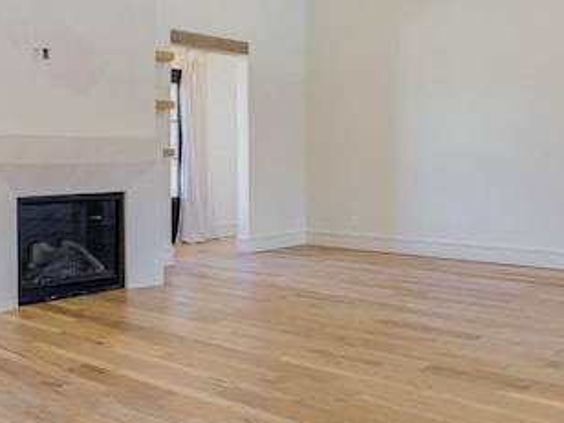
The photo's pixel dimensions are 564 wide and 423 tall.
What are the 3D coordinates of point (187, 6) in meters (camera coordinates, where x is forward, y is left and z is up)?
(6.63, 0.92, 2.01)

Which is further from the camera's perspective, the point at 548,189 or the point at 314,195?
the point at 314,195

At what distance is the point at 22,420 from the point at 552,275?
4604 mm

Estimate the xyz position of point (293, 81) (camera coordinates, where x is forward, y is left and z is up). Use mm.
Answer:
(7861, -138, 1500)

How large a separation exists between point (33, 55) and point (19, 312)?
1.77 meters

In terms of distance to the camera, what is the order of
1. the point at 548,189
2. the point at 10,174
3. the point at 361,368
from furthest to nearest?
the point at 548,189
the point at 10,174
the point at 361,368

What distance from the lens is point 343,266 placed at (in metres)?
6.52

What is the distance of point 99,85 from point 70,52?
1.09ft

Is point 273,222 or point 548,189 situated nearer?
point 548,189

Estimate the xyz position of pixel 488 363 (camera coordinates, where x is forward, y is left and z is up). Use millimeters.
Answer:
(3513, -1025, -748)

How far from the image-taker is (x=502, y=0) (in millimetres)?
6453

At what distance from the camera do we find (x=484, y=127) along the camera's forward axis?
21.9 feet

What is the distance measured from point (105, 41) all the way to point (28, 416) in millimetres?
3206

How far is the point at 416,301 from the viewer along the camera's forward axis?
16.3 feet

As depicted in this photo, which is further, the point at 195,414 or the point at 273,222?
the point at 273,222

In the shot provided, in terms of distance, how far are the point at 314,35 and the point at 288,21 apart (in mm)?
353

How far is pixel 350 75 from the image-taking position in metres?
7.62

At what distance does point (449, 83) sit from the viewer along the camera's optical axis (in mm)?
6889

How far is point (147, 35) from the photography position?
5498 millimetres

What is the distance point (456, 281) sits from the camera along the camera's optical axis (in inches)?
226

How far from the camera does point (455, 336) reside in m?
4.04

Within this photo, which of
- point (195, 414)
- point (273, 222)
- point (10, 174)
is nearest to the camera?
point (195, 414)

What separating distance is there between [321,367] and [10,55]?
9.90 feet
